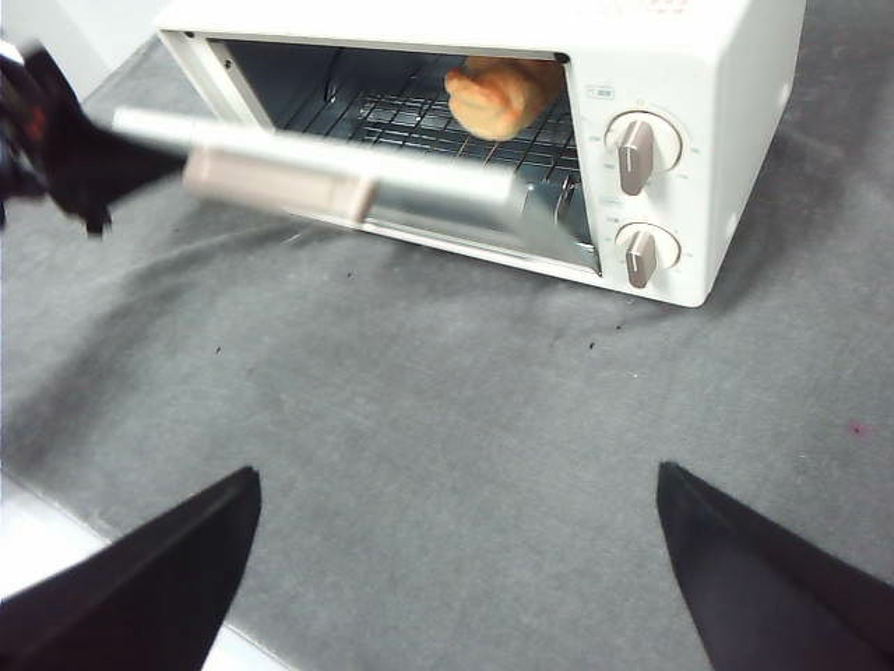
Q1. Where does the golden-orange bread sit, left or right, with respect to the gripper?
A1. Hmm, right.

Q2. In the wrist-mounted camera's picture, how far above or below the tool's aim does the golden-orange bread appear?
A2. Approximately 6.9 cm up.

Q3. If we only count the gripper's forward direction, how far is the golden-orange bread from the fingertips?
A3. Close to 30.8 cm.

